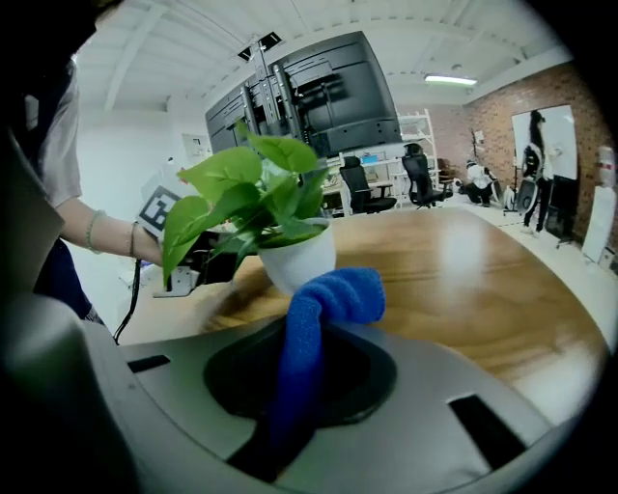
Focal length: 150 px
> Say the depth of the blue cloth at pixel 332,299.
about 9.9 cm
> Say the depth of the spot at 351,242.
about 30.3 cm
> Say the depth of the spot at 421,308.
about 12.1 cm
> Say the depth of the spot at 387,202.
about 175.3 cm
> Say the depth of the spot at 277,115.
about 55.1 cm
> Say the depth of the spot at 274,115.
about 55.5 cm
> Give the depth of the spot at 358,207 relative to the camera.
about 188.2 cm
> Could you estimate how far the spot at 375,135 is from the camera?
about 51.1 cm
